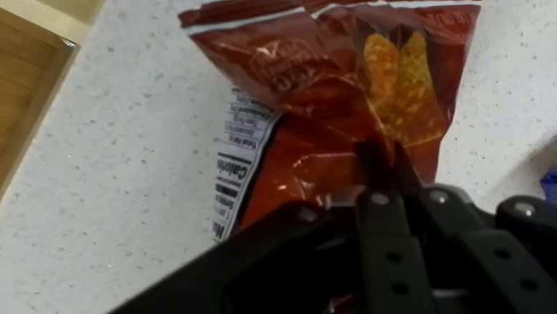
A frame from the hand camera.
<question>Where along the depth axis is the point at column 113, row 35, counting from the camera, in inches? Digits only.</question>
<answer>8.3</answer>
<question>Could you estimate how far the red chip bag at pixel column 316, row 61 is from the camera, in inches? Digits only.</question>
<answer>5.5</answer>
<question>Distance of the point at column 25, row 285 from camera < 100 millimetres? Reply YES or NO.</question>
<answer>NO</answer>
